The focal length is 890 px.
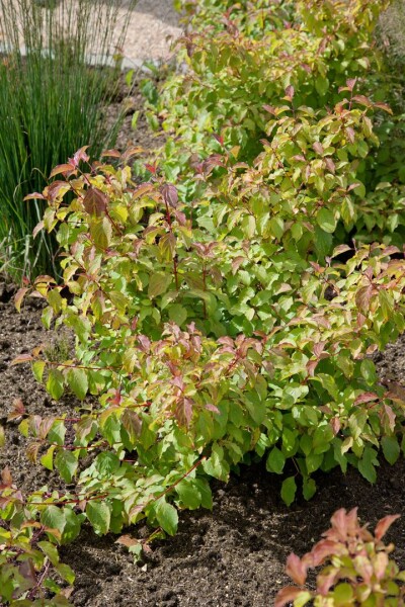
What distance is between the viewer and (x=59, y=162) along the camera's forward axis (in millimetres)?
3518

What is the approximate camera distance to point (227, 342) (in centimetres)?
225

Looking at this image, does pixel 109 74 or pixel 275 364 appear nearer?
pixel 275 364

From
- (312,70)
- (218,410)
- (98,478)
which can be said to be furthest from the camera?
(312,70)

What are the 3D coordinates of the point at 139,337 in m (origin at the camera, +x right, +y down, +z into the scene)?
(-0.17, 0.09, 2.34)

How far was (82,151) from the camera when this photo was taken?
8.18 feet

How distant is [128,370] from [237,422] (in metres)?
0.32

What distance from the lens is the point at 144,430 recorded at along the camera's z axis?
2.32 meters

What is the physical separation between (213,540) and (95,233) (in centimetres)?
90

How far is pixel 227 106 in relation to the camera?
11.3ft

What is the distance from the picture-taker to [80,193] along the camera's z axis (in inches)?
102

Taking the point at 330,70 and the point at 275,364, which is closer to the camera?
the point at 275,364

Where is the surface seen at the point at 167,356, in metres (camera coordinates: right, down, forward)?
(-0.09, 0.14, 2.29)

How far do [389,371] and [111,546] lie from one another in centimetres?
117

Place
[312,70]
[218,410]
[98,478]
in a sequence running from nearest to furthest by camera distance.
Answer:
[218,410] → [98,478] → [312,70]

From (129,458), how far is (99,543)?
31cm

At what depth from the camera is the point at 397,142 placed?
3.67 m

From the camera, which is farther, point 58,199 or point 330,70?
point 330,70

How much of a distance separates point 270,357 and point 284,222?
1.79 feet

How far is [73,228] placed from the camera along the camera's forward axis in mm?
2637

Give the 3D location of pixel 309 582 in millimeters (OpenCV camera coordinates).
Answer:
(282, 736, 2357)

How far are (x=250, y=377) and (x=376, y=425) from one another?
0.44 m

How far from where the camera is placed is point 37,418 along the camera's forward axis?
2340mm
